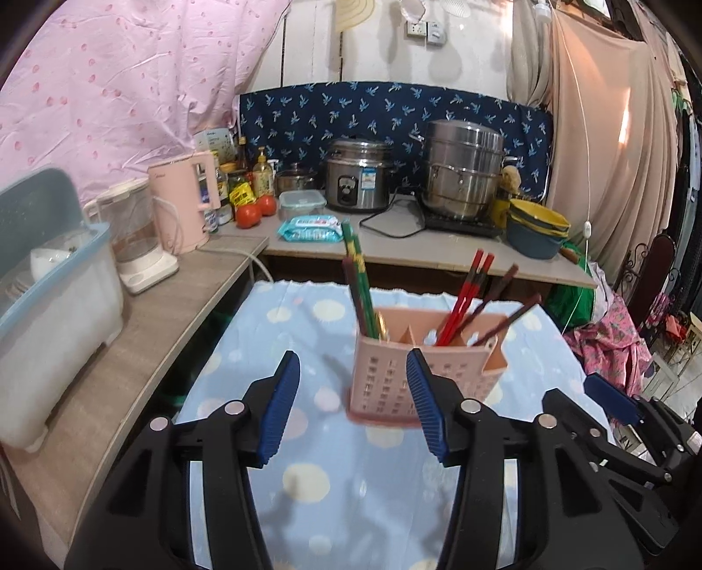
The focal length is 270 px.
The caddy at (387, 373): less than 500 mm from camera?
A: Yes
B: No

A: Yes

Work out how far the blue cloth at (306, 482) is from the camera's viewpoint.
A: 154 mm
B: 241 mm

B: 241 mm

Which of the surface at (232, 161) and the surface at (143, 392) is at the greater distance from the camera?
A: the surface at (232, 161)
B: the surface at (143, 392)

A: the surface at (232, 161)

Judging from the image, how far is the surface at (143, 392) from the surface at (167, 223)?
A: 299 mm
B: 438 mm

B: 438 mm

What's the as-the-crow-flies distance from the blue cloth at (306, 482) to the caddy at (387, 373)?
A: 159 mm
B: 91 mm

A: 159 mm

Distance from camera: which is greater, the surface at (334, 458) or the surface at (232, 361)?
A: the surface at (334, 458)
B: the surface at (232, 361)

B: the surface at (232, 361)

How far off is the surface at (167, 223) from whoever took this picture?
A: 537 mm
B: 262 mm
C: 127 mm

A: 537 mm

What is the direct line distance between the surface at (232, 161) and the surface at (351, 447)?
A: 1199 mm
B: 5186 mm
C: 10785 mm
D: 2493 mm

A: 1199 mm

